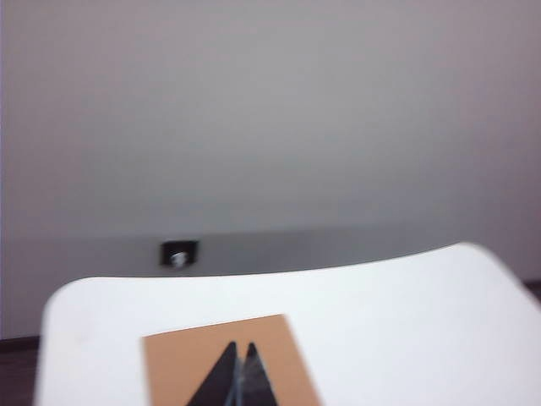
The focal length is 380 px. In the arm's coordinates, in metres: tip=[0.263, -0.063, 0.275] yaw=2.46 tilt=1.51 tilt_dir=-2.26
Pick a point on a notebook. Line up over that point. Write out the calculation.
Notebook: at (178, 364)
Where the gripper would land: below the picture
Gap right in the picture ≈ -0.047 m
Gap up in the picture ≈ 0.205 m
Picture right, in the arm's axes = (cos(yaw), sin(yaw)) = (cos(2.46), sin(2.46)) = (-0.777, 0.630)
Picture up, in the arm's axes = (-sin(yaw), cos(yaw)) = (-0.630, -0.777)
Move = gap right · picture right + gap up · picture up = -0.047 · (-0.777, 0.630) + 0.205 · (-0.630, -0.777) = (-0.093, -0.189) m
Target = tip + move = (0.263, -0.063) + (-0.093, -0.189) = (0.170, -0.252) m
Distance to move = √((-0.093)² + (-0.189)²) = 0.211 m
Lined up already (within 0.02 m)? 0.211 ≥ 0.02, so no
